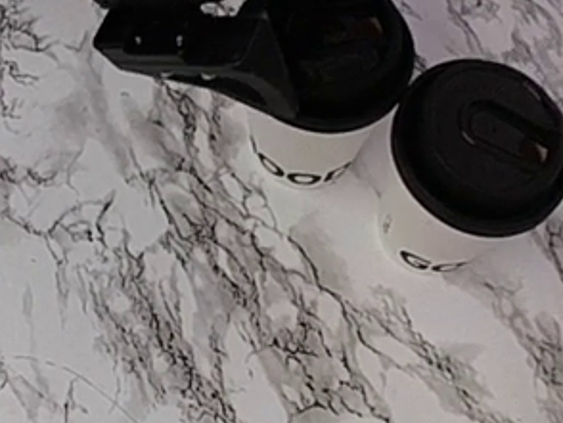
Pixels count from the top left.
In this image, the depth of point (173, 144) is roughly 40.6 centimetres.
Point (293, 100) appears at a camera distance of 26.7 centimetres.
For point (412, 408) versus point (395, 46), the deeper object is point (412, 408).
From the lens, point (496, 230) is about 27.8 centimetres away.
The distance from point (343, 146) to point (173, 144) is 11.8 centimetres.
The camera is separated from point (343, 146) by 34.4 centimetres.
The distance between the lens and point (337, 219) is 39.4 centimetres.
